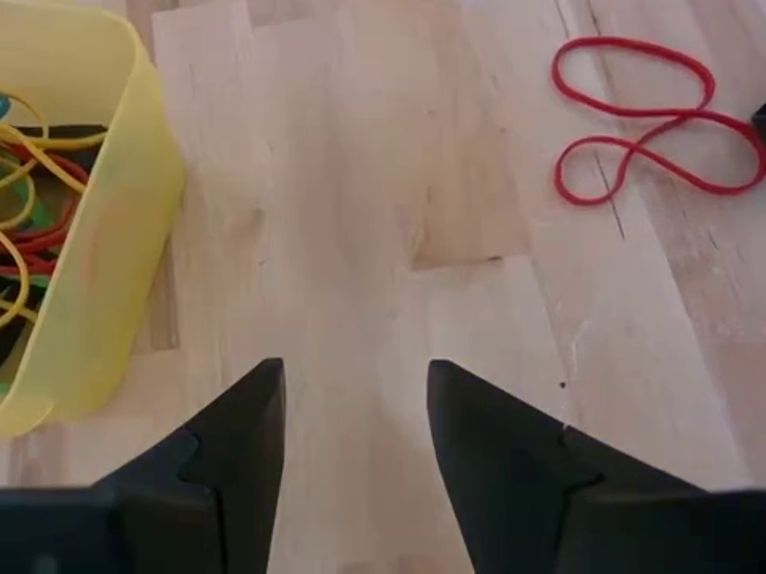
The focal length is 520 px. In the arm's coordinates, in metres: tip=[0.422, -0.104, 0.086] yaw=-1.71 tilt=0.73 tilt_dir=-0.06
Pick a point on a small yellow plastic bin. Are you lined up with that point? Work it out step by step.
Small yellow plastic bin: at (56, 53)
Going straight down, the gripper lands at: (356, 424)
Error right in the image ≈ -0.094 m
Error up in the image ≈ 0.111 m
Image right, in the arm's axes = (cos(yaw), sin(yaw)) = (cos(-1.71), sin(-1.71)) = (-0.139, -0.990)
Image up, in the arm's axes = (-sin(yaw), cos(yaw)) = (0.990, -0.139)
Move = error right * image right + error up * image up = -0.094 * (-0.139, -0.990) + 0.111 * (0.990, -0.139) = (0.123, 0.078) m
Target = tip + move = (0.422, -0.104) + (0.123, 0.078) = (0.545, -0.026) m
Distance to move = sqrt(0.123^2 + 0.078^2) = 0.146 m
Lined up (within 0.02 m)? 0.146 >= 0.02, so no
